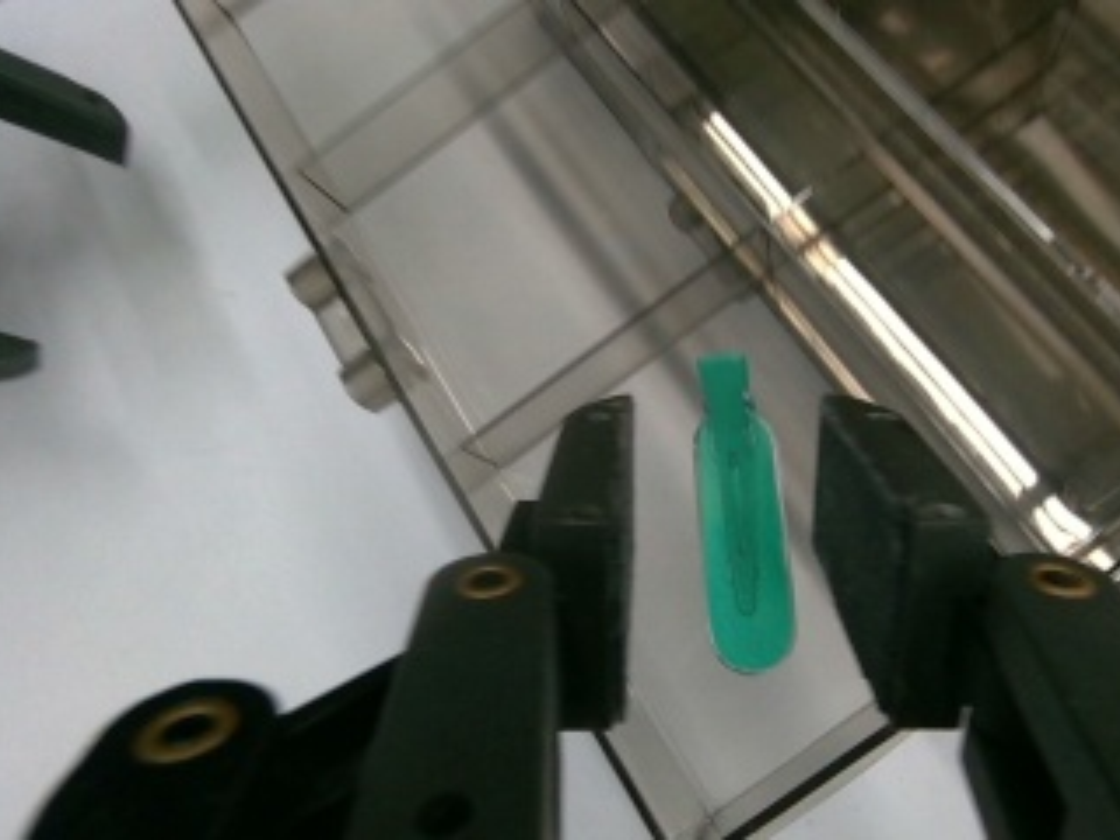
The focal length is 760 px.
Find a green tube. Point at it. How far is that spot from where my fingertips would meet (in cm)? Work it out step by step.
Where the fingertips would meet: pixel (727, 463), depth: about 11.2 cm
Green tube: pixel (740, 533), depth: about 11.2 cm
Forward = object depth - fingertip depth = 11.2 - 11.2 = 0.0 cm
Right of the fingertips: about 0.2 cm
Down from the fingertips: about 1.0 cm
Straight-line distance = sqrt(forward^2 + right^2 + down^2) = sqrt(0.0^2 + 0.2^2 + 1.0^2) = 1.0 cm
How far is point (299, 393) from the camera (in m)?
0.24
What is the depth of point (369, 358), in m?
0.14
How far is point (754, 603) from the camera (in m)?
0.11
